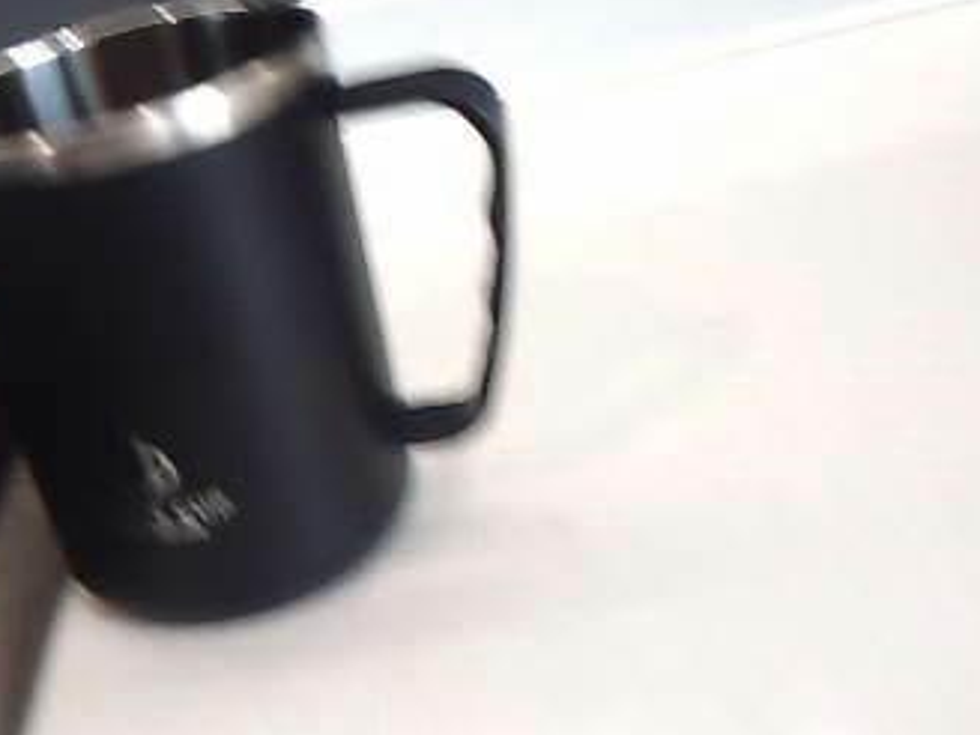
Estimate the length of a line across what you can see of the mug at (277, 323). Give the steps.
Actual span ≈ 12.3 cm
Edge pixels: (154, 4), (368, 556)
Span in pixels = sqrt((368 - 154)^2 + (556 - 4)^2) = 592 px
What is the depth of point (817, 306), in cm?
34.6
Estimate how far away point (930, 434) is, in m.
0.289
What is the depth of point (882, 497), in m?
0.275
